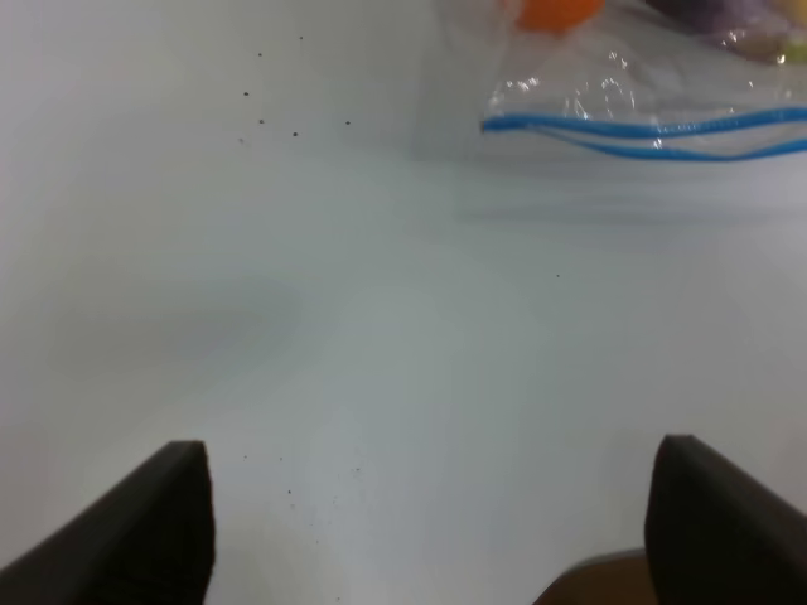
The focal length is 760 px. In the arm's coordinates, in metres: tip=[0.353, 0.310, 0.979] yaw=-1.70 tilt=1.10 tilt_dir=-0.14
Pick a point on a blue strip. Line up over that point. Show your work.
Blue strip: pixel (607, 129)
Spot straight below the gripper: below the image
Offset right in the image ≈ 0.122 m
Offset up in the image ≈ 0.326 m
Image right, in the arm's axes = (cos(yaw), sin(yaw)) = (cos(-1.70), sin(-1.70)) = (-0.129, -0.992)
Image up, in the arm's axes = (-sin(yaw), cos(yaw)) = (0.992, -0.129)
Move = offset right × image right + offset up × image up = 0.122 × (-0.129, -0.992) + 0.326 × (0.992, -0.129) = (0.308, -0.163) m
Goal = tip + move = (0.353, 0.310) + (0.308, -0.163) = (0.661, 0.147) m
Length of the move = √(0.308² + (-0.163)²) = 0.348 m
Lined up already (within 0.02 m)? 0.348 ≥ 0.02, so no
